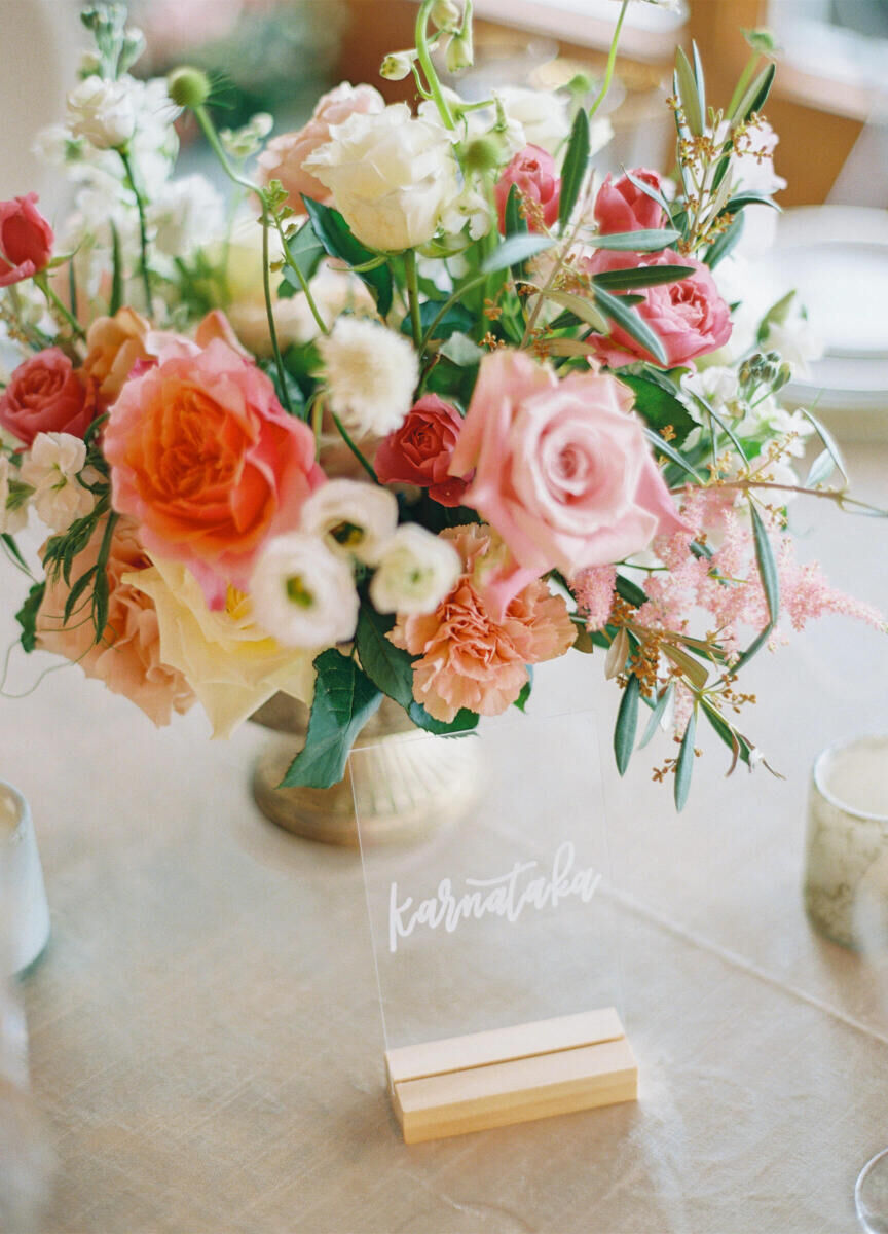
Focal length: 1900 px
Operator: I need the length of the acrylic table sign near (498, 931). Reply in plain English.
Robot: In real life, the acrylic table sign near (498, 931) is about 18 centimeters long.
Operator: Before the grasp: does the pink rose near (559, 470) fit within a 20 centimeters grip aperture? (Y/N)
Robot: Y
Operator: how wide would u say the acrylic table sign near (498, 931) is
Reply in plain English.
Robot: To grasp the acrylic table sign near (498, 931), the gripper must open about 11 centimeters.
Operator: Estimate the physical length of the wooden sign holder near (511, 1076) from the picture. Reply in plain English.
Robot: The span of the wooden sign holder near (511, 1076) along its longest direction is 10 centimeters.
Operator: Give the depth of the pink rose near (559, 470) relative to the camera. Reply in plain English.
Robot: The scene depth at the pink rose near (559, 470) is 66 centimeters.
